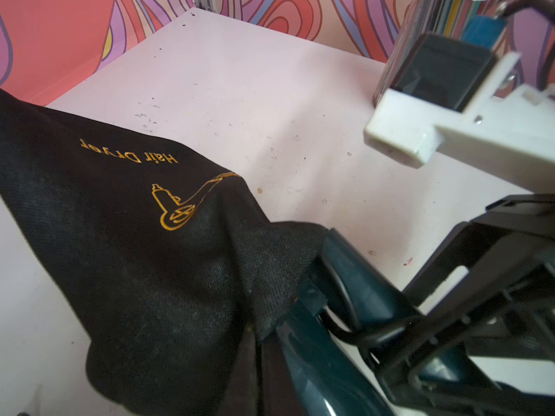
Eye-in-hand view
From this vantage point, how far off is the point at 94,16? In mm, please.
380 mm
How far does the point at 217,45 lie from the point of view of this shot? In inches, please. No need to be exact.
17 in
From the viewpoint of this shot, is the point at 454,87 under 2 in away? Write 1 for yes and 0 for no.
0
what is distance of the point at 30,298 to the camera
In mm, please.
211 mm
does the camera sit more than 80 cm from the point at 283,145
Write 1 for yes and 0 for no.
0
